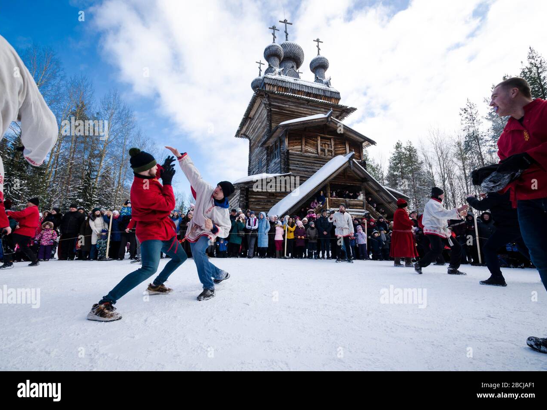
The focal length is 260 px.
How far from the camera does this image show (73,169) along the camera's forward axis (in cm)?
2087

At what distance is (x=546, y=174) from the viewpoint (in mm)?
1933

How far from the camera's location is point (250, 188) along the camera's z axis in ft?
55.0

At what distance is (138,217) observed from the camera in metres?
3.13

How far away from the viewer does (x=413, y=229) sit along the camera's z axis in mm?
10348

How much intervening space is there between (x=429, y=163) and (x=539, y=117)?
109ft

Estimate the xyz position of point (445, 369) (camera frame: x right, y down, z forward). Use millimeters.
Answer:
(1093, 1042, 1615)

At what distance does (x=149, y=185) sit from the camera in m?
3.06

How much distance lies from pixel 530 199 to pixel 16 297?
19.5 feet

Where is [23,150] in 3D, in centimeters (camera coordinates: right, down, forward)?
(-170, -37, 176)

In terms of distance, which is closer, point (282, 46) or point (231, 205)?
point (231, 205)

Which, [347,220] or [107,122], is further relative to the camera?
[107,122]

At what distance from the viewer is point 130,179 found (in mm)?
23338

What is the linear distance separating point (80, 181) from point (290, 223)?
19345 millimetres

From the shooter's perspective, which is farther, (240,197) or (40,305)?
(240,197)

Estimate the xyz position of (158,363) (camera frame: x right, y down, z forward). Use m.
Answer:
(-0.76, 1.05, 1.71)

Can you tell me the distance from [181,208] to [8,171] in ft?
113

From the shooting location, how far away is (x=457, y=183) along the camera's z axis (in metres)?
29.2

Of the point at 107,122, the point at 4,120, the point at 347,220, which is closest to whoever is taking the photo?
the point at 4,120

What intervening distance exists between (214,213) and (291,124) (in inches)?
595

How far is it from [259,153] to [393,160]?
2676 cm

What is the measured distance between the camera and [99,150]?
21.2m

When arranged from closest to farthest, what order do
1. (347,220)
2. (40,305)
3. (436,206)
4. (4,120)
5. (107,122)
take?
(4,120), (40,305), (436,206), (347,220), (107,122)
